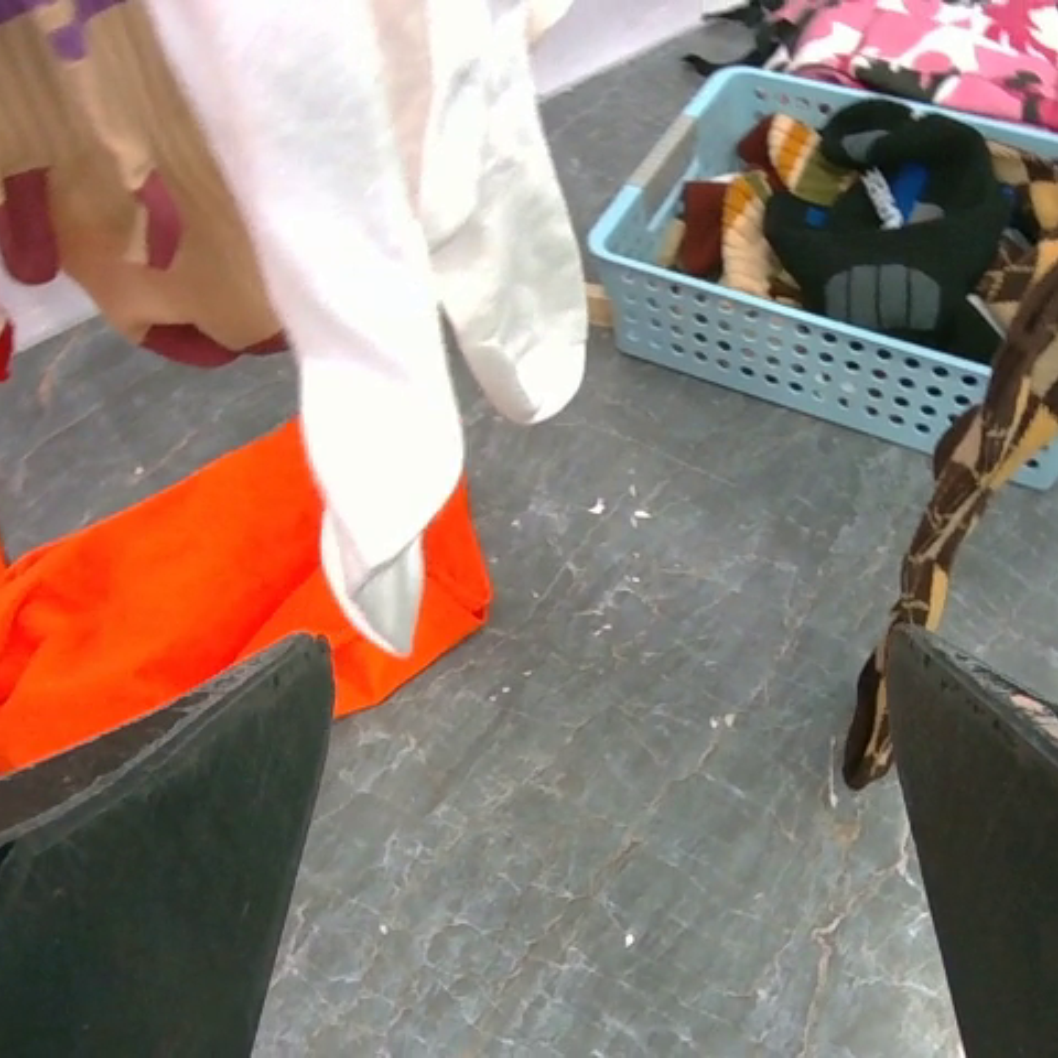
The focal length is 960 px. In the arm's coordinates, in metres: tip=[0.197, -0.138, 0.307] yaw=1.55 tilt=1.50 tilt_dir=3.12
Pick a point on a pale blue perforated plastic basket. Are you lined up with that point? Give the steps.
Pale blue perforated plastic basket: pixel (887, 386)
Where the gripper would land, going straight down: (663, 995)
Gap right in the image ≈ 0.132 m
Gap up in the image ≈ 0.287 m
Image right, in the arm's axes = (cos(yaw), sin(yaw)) = (cos(1.55), sin(1.55)) = (0.021, 1.000)
Image up, in the arm's axes = (-sin(yaw), cos(yaw)) = (-1.000, 0.021)
Move = gap right · image right + gap up · image up = 0.132 · (0.021, 1.000) + 0.287 · (-1.000, 0.021) = (-0.284, 0.138) m
Goal = tip + move = (0.197, -0.138) + (-0.284, 0.138) = (-0.087, 0.000) m
Length of the move = √((-0.284)² + 0.138²) = 0.316 m
Lined up (within 0.02 m)? 0.316 ≥ 0.02, so no
